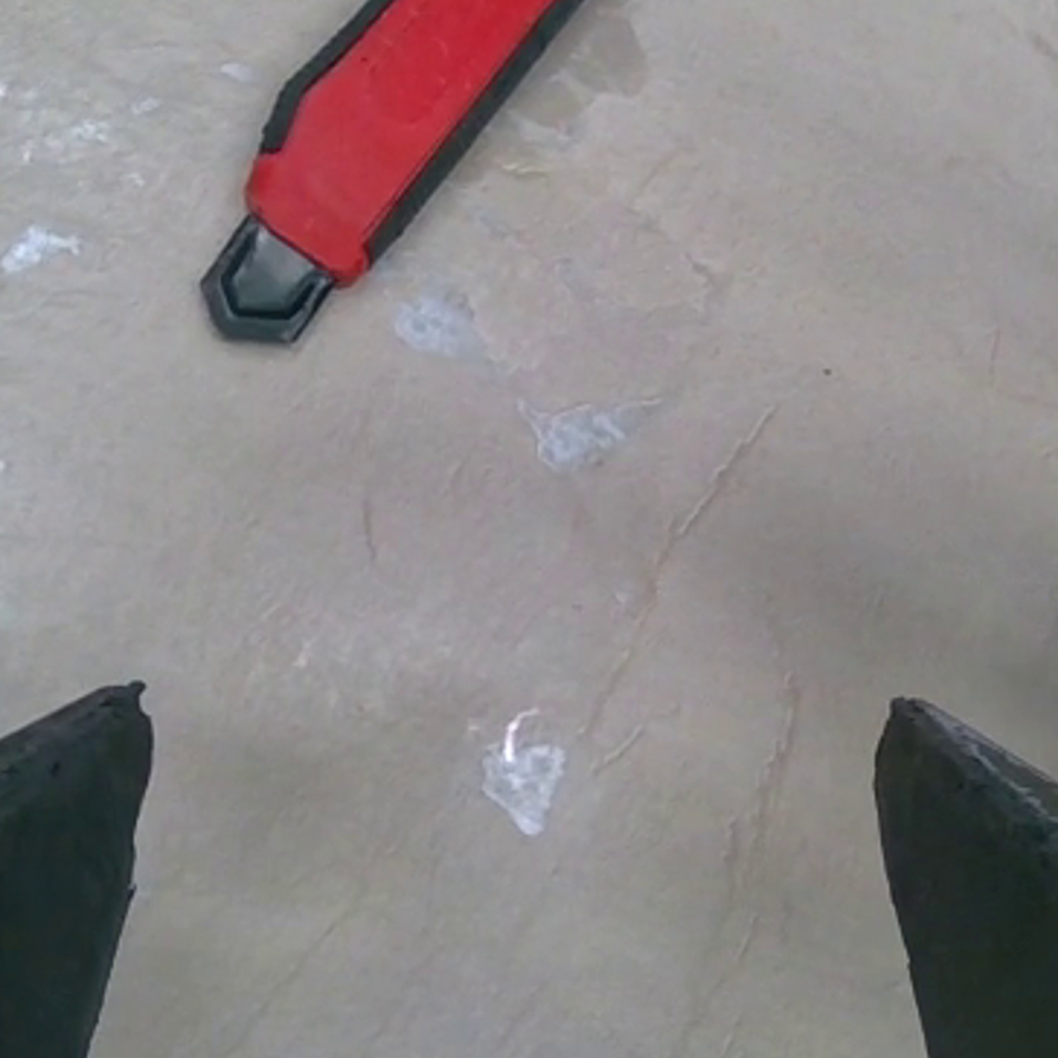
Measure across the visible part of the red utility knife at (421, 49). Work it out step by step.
True size ≈ 3.1 cm
Endpoints: (362, 7), (499, 106)
Size in pixels = √((499 - 362)² + (106 - 7)²) = 169 px
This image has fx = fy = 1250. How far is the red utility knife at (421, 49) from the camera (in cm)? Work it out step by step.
Distance from the camera = focal length × true size / size in pixels = 1250 × 3.1 / 169 = 22.9 cm
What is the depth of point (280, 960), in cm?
22.3
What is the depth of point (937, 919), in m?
0.12
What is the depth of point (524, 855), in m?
0.24
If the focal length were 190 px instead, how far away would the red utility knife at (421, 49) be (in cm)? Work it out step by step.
Distance from the camera = focal length × true size / size in pixels = 190 × 3.1 / 169 = 3.5 cm
